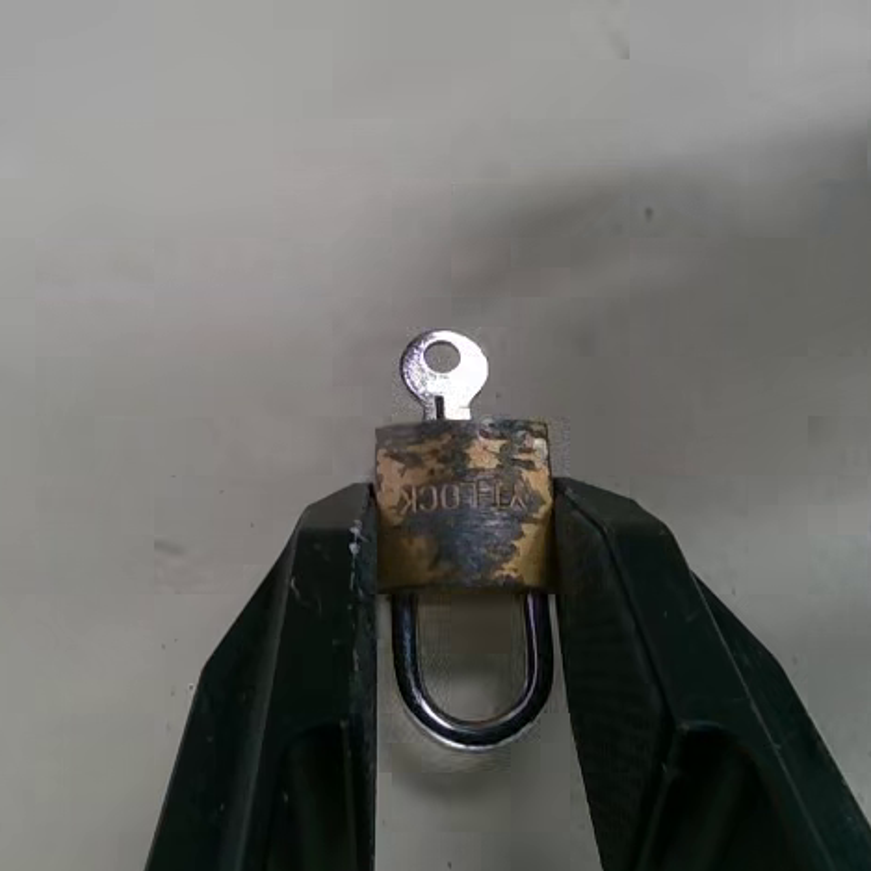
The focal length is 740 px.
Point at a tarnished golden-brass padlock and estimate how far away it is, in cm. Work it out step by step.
Position in the image: (465, 496)
Edges: (376, 501), (552, 501)
Span in the image = 552 - 376 = 176 px
Real span ≈ 2.2 cm
Distance from the camera = focal length · real span / span in the image = 740 · 2.2 / 176 = 9.3 cm
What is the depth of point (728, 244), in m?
0.125
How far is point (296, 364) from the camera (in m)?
0.125
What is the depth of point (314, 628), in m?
0.067
